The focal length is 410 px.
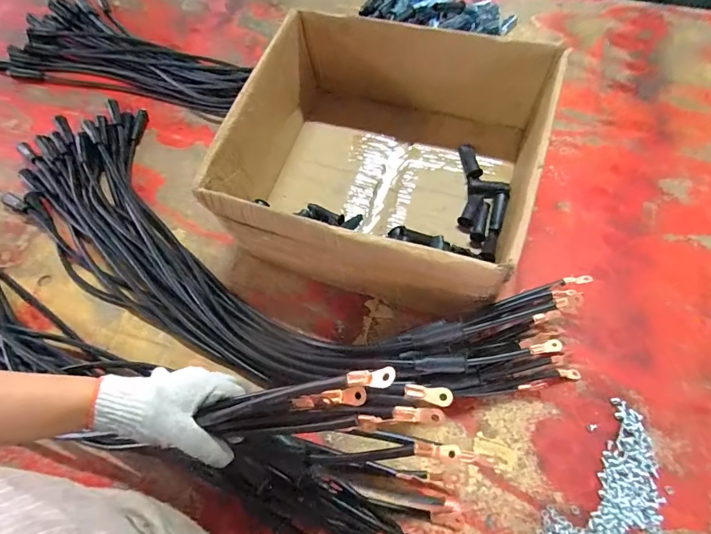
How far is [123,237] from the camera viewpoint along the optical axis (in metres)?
0.675

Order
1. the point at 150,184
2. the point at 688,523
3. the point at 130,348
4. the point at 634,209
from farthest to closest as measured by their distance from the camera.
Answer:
the point at 150,184 → the point at 634,209 → the point at 130,348 → the point at 688,523

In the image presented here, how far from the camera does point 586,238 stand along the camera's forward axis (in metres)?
0.650

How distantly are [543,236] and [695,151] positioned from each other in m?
0.315

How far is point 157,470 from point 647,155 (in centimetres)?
89.4

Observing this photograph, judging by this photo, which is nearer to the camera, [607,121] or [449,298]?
[449,298]

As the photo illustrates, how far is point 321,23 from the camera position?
63.1 cm

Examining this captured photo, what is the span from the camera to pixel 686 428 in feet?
1.644

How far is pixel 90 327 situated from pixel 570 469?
0.691 metres

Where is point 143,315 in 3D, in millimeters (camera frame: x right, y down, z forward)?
(-325, 76, 625)

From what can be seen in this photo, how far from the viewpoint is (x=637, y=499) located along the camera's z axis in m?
0.460

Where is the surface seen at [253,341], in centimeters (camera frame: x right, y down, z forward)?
(-14.1, 10.4, 56.4)

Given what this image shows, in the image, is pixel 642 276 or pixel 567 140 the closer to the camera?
pixel 642 276

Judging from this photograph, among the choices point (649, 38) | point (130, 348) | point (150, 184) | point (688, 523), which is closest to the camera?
point (688, 523)

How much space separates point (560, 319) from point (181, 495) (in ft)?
1.794

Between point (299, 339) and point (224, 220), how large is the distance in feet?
0.613

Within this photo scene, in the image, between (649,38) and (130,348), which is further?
(649,38)

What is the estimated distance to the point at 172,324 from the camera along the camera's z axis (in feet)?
1.988

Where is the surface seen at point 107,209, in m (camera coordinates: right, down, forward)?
(-0.424, -0.096, 0.706)

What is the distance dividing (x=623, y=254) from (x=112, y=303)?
79.3 centimetres

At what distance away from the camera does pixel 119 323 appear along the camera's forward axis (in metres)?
0.624

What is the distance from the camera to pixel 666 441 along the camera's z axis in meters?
0.494

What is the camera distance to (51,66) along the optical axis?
0.916m
